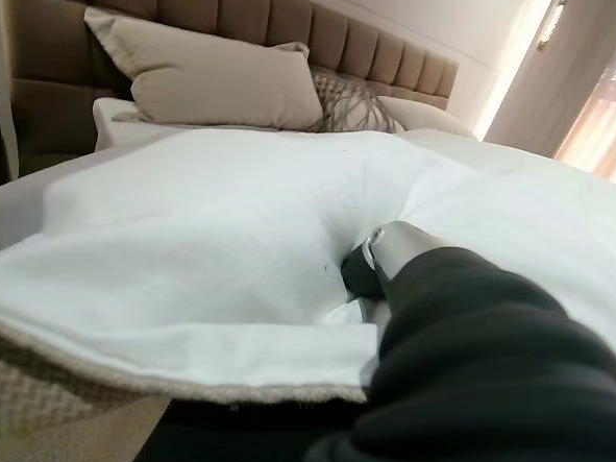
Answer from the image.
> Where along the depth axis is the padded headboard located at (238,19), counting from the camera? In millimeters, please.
1173 millimeters
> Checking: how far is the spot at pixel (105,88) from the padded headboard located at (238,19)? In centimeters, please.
51.8 centimeters
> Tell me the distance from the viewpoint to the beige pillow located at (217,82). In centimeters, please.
95.7 centimeters
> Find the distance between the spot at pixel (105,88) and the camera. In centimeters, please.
100.8 centimeters
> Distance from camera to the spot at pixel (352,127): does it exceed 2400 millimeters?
no
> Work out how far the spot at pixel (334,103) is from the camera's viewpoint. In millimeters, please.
1200 millimeters
